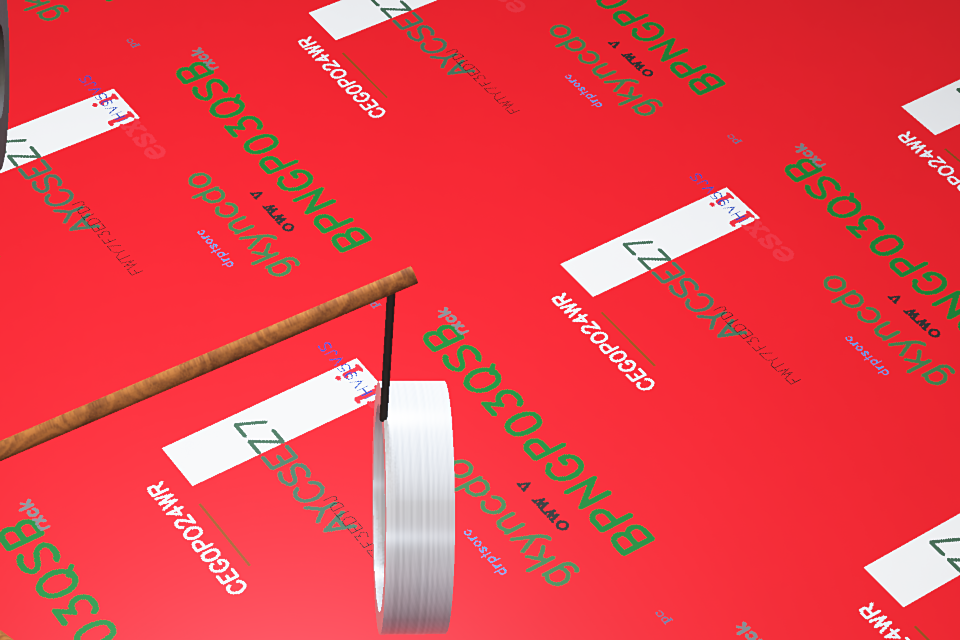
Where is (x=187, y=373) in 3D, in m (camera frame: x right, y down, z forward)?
(-0.097, 0.018, 0.885)

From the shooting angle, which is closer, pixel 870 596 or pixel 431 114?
pixel 870 596

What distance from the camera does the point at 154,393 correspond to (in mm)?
885

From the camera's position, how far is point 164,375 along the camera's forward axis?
0.885 metres

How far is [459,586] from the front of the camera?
1241 millimetres

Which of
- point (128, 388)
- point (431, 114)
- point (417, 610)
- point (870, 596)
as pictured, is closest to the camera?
point (128, 388)

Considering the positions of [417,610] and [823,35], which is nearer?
[417,610]

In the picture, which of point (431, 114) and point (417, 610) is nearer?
point (417, 610)

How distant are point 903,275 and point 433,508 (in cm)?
54.3

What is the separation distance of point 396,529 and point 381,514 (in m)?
0.083

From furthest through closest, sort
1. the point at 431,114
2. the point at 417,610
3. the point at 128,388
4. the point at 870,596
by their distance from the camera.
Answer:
the point at 431,114 → the point at 870,596 → the point at 417,610 → the point at 128,388

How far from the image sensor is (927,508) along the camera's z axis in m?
1.294

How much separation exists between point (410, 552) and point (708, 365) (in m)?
0.448

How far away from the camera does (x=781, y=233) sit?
1424mm

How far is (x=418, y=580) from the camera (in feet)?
3.067

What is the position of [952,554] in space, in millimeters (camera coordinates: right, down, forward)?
(226, 112, 1275)

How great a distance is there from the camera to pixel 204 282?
4.492ft

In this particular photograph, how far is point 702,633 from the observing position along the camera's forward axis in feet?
4.040

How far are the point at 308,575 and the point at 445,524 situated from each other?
32.1cm

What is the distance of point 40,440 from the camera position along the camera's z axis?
881mm

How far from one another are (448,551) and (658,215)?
526 mm

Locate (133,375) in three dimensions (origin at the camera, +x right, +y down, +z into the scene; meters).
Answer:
(-0.172, 0.028, 1.321)

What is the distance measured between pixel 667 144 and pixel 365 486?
0.993 feet
